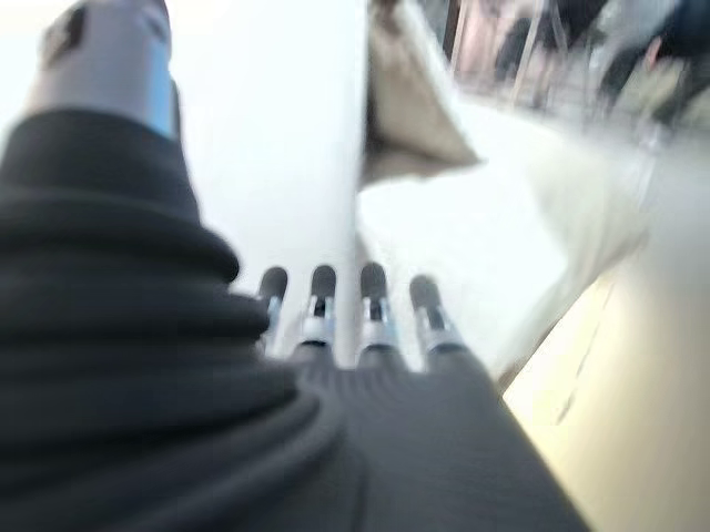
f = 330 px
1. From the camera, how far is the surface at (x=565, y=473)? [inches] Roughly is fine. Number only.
23
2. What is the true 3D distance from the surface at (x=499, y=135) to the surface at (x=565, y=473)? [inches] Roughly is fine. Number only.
28
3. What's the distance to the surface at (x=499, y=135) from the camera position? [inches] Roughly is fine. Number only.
31
